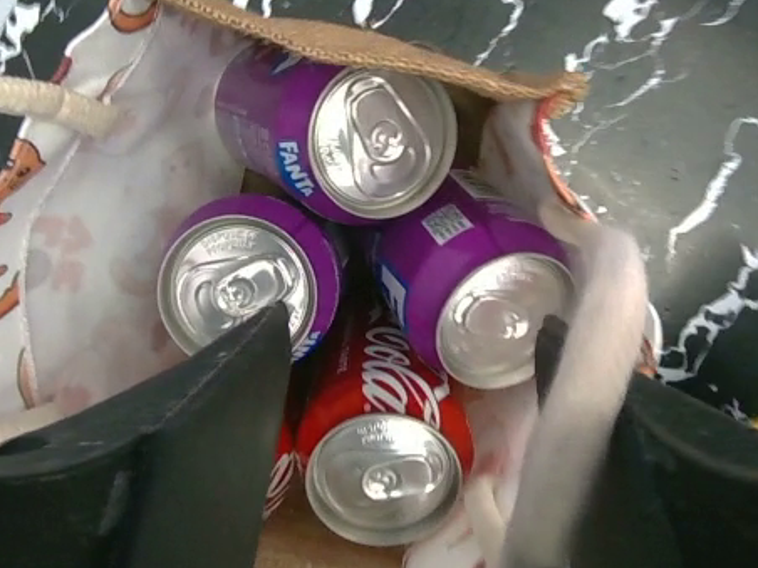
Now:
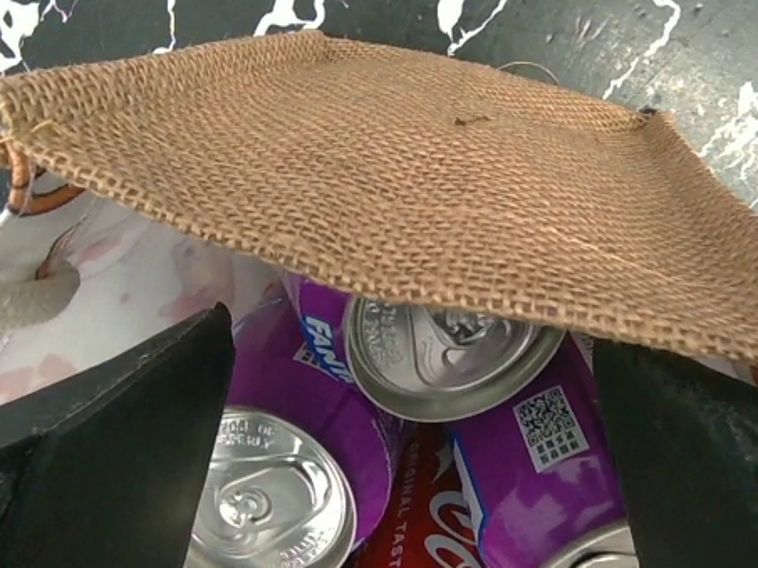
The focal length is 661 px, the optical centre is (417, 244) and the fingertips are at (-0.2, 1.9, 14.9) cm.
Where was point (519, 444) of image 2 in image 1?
[426, 237]
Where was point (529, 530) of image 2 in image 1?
[435, 284]
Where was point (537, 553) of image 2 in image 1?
[442, 296]
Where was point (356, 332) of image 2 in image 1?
[316, 149]
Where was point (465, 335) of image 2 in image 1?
[386, 155]
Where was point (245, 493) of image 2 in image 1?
[235, 285]
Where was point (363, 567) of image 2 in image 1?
[320, 374]
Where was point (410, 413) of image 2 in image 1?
[352, 209]
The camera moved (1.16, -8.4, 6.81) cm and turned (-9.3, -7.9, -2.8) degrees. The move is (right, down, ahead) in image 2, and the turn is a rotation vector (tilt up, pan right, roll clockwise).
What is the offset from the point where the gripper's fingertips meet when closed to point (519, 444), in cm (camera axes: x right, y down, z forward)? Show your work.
Match in image 1: (426, 237)
Lens distortion: small
Corrected for the turn = (426, 237) rotated by (9.3, 7.9, 2.8) degrees = (522, 130)
Parallax in y = 130 - 444 = -314 px
Pixels from centre = 130 - 244 = -114 px
Depth = (focal length * move down - pixels from centre * move ahead) / parallax = (661 * (-8.4) - (-114) * 6.81) / (-314) = (-5552.4 - (-776.34)) / (-314) = -4776.06 / (-314) = 15.2 cm
Right of the camera = (x - centre x) * depth / focal length = (519 - 417) * 15.2 / 661 = 2.3 cm
Down from the camera = (y - centre y) * depth / focal length = (444 - 244) * 15.2 / 661 = 4.6 cm
Offset = (right, down, depth) - fingertips = (2.3, 4.6, 15.2) - (-0.2, 1.9, 14.9) = (2.5, 2.7, 0.3) cm
Between the fingers? no
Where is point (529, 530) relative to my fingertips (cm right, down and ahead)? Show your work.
Match in image 1: (435, 284)
Lens distortion: small
Corrected for the turn = (435, 284) rotated by (9.3, 7.9, 2.8) degrees = (528, 179)
Parallax in y = 179 - 530 = -351 px
Pixels from centre = 179 - 244 = -65 px
Depth = (focal length * move down - pixels from centre * move ahead) / parallax = (661 * (-8.4) - (-65) * 6.81) / (-351) = (-5552.4 - (-442.65)) / (-351) = -5109.75 / (-351) = 14.6 cm
Right of the camera = (x - centre x) * depth / focal length = (529 - 417) * 14.6 / 661 = 2.5 cm
Down from the camera = (y - centre y) * depth / focal length = (530 - 244) * 14.6 / 661 = 6.3 cm
Offset = (right, down, depth) - fingertips = (2.5, 6.3, 14.6) - (-0.2, 1.9, 14.9) = (2.7, 4.4, -0.3) cm
Between the fingers? no
